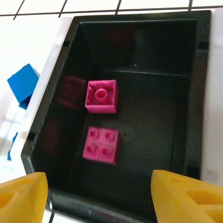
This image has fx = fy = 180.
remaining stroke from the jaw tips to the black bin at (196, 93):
0.045 m
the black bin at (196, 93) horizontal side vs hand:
right
